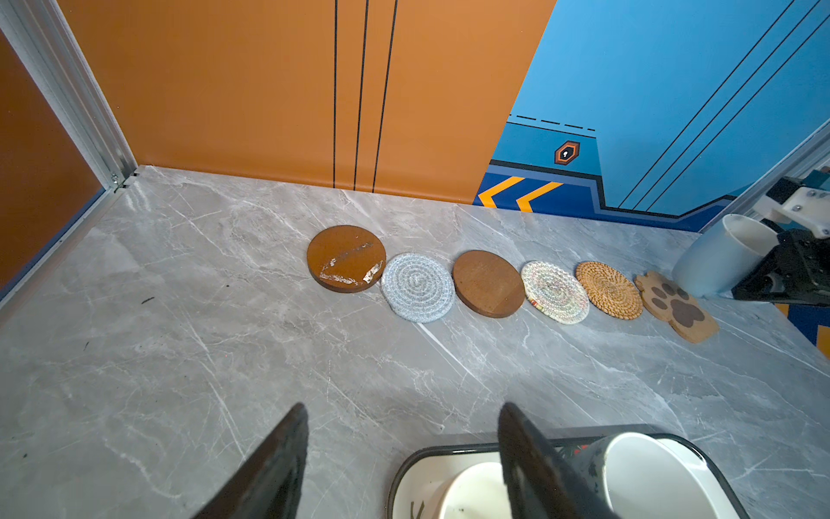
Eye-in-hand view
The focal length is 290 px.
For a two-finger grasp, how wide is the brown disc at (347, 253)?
around 106 millimetres

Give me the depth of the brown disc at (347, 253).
around 408 millimetres

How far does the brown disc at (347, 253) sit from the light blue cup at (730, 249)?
around 552 millimetres

